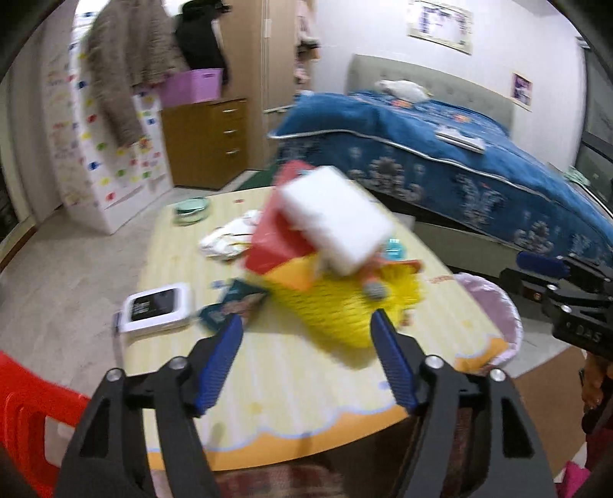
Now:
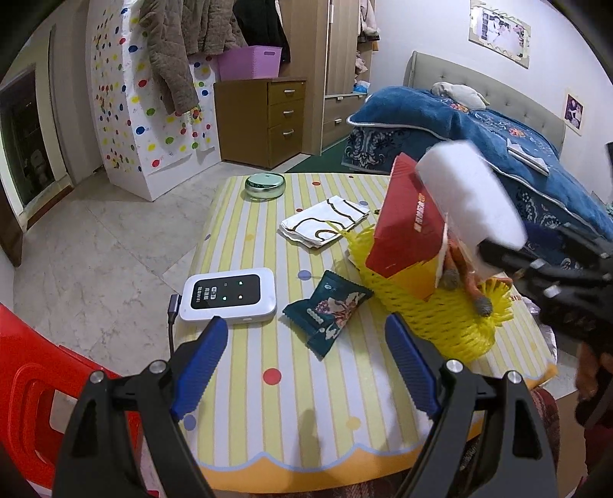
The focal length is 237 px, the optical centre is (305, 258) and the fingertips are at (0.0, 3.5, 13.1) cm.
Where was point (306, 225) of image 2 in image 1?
[221, 240]
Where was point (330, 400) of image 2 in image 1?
[234, 388]
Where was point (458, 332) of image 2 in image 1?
[349, 319]
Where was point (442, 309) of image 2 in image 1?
[331, 299]
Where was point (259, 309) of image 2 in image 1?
[176, 316]
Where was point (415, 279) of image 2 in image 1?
[293, 274]
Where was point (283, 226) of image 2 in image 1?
[199, 245]
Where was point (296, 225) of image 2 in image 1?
[211, 242]
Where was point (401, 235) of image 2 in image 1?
[274, 239]
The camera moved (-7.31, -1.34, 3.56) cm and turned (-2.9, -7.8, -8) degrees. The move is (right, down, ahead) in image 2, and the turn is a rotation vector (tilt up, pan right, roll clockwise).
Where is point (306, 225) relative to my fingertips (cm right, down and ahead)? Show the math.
In image 1: (221, 240)
Lens distortion: too large to triangulate
Depth by eye ≈ 30.8 cm
Right of the camera = (x - centre x) × depth / focal length = (306 - 305) × 30.8 / 237 = 0.1 cm
Down from the camera = (y - centre y) × depth / focal length = (225 - 258) × 30.8 / 237 = -4.3 cm
From the fingertips = (right, down, depth) - fingertips = (0.1, -4.3, 30.8) - (0.0, 3.5, 13.1) = (0.1, -7.8, 17.7) cm
If I closed now, would that point be between the fingertips? no
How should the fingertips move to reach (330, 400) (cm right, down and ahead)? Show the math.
In image 1: (234, 388)
Lens distortion: too large to triangulate
Depth by eye ≈ 16.6 cm
Right of the camera ≈ 2.0 cm
Down from the camera ≈ 11.4 cm
From the fingertips = (right, down, depth) - fingertips = (2.0, 11.4, 16.6) - (0.0, 3.5, 13.1) = (2.0, 7.9, 3.5) cm
If I closed now, would that point be between the fingertips? no
